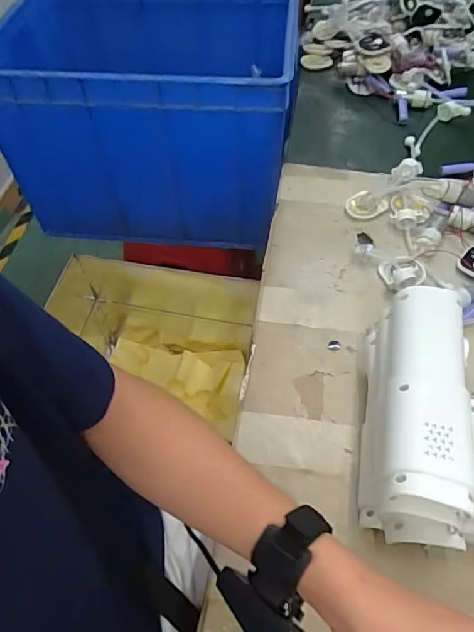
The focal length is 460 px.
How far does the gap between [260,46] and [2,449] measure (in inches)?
37.04

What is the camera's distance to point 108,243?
100.6 cm

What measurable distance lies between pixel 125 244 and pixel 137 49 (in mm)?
404

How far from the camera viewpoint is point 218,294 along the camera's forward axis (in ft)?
4.011

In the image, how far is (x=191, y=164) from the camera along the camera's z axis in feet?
2.708

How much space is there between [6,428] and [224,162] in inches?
25.45

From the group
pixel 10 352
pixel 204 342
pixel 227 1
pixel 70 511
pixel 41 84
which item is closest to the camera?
pixel 10 352

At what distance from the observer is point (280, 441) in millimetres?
479

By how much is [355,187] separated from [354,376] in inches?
12.25

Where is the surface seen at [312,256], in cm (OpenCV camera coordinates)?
(10.1, -7.9, 61.8)

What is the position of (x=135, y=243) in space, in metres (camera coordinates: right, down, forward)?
(-0.220, -0.157, 1.001)

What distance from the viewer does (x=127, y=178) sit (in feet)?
2.900

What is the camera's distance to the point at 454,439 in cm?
34.6

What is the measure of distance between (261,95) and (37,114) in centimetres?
37.5

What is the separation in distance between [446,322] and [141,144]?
0.618 meters

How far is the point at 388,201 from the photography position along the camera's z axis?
0.658 metres

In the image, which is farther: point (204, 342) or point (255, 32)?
point (204, 342)

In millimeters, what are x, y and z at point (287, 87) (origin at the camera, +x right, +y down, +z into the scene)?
(74, -335, 688)

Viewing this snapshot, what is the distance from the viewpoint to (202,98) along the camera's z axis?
2.351 ft

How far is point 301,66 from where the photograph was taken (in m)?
0.874

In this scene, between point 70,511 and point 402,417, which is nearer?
point 70,511

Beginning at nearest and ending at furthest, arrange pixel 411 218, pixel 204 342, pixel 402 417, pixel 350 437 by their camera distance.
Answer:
pixel 402 417, pixel 350 437, pixel 411 218, pixel 204 342

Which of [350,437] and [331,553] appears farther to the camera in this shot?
[350,437]
